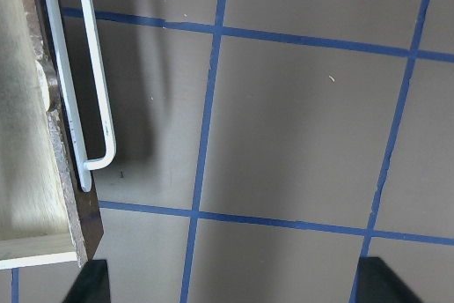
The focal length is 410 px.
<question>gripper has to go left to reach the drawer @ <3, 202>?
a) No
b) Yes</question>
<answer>b</answer>
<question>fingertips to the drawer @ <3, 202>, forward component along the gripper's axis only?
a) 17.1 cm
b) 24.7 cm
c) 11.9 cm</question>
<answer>b</answer>
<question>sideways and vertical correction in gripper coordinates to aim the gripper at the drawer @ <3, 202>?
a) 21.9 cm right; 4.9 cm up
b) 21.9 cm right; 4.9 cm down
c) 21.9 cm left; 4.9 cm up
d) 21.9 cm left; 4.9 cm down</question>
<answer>d</answer>
